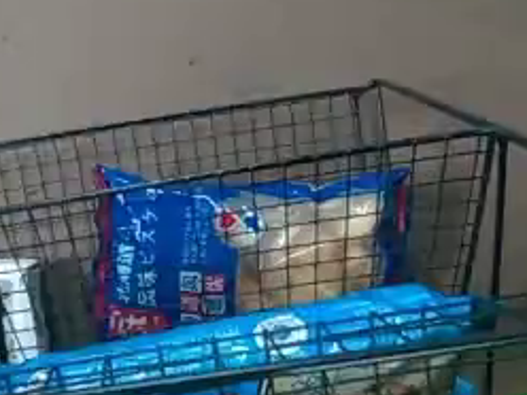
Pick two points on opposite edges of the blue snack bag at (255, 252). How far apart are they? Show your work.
Real size: about 18.3 cm
Opposite edges: (99, 251), (403, 253)
Apparent size = sqrt((403 - 99)^2 + (253 - 251)^2) = 304 px
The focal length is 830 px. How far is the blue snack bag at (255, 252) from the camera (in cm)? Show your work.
Distance = focal length * real size / apparent size = 830 * 18.3 / 304 = 50.0 cm
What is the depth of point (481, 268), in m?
0.537
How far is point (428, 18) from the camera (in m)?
0.522
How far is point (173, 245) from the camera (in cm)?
48.4
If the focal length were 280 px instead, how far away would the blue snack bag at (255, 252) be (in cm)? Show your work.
Distance = focal length * real size / apparent size = 280 * 18.3 / 304 = 16.9 cm
